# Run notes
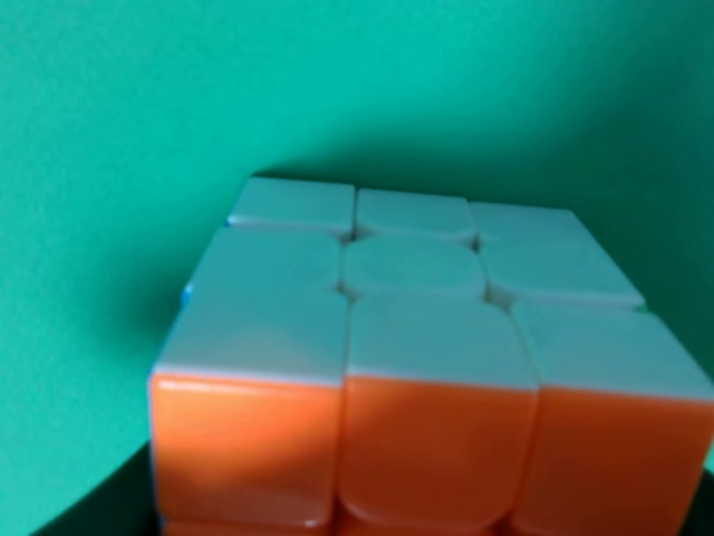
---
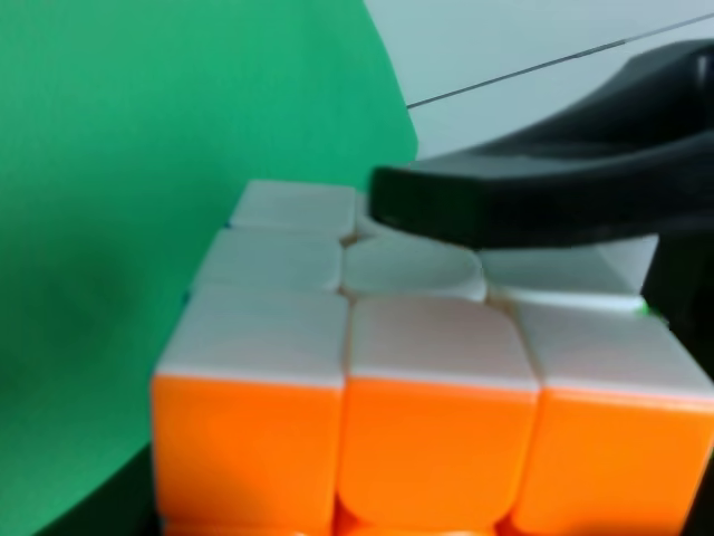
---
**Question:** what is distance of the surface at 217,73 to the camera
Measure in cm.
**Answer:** 44.6

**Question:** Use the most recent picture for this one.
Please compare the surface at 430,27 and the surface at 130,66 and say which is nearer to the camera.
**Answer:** surface at 130,66

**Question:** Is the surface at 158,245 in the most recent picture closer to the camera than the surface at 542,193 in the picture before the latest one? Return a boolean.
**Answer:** false

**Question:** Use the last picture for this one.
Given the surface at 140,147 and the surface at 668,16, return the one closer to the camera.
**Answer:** surface at 140,147

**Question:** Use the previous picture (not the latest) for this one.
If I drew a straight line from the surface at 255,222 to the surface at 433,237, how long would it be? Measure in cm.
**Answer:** 2.7

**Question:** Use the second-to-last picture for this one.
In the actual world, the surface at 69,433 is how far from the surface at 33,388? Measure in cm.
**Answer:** 1.3

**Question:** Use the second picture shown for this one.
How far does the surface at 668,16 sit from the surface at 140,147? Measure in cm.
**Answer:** 55.9

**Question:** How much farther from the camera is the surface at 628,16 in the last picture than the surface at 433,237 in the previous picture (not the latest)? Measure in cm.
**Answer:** 58.9

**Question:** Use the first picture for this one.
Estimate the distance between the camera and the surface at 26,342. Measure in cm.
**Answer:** 13.2

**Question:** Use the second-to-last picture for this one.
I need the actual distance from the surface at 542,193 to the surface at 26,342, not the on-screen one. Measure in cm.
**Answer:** 10.1

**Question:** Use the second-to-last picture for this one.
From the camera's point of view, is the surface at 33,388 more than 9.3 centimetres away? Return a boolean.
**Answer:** true

